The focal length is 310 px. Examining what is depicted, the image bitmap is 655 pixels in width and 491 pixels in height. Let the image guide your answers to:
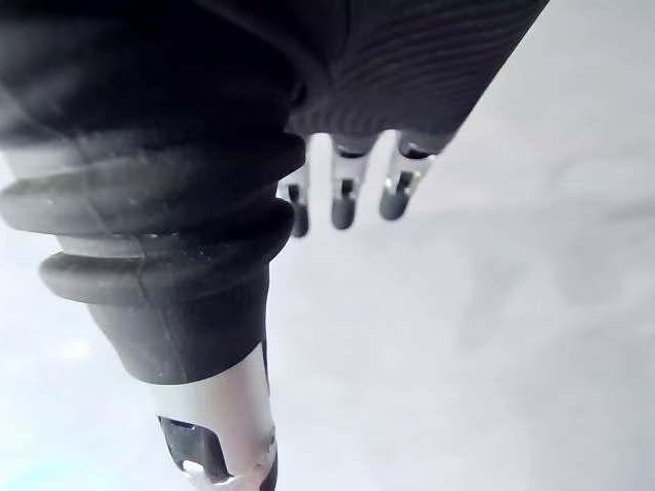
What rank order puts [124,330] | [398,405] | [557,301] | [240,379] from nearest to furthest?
[124,330]
[240,379]
[398,405]
[557,301]

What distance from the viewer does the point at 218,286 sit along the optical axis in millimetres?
64

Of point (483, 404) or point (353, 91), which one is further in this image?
point (483, 404)

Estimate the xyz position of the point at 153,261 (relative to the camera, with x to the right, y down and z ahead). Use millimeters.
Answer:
(-33, 3, 58)

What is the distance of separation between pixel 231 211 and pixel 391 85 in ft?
0.185

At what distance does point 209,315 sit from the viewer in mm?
71

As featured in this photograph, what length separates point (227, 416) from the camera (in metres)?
0.088

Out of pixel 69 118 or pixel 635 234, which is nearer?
pixel 69 118

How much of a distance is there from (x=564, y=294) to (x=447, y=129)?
349 mm

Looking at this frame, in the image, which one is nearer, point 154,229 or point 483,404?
point 154,229

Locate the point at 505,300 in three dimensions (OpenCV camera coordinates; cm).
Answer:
(19.1, 6.0, 33.7)

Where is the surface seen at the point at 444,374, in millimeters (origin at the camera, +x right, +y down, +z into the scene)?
(112, 125, 297)

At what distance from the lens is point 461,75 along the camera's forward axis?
0.086 meters

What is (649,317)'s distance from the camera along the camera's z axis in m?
0.379

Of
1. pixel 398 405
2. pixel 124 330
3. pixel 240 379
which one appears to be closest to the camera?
pixel 124 330

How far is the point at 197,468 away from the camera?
0.285 ft

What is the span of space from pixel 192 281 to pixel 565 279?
1.407ft

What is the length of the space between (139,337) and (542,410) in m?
0.383

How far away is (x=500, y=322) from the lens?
328mm

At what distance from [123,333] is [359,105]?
0.276ft

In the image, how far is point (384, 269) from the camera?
31.3 cm

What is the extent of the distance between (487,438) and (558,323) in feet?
0.498

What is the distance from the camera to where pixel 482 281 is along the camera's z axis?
337 millimetres
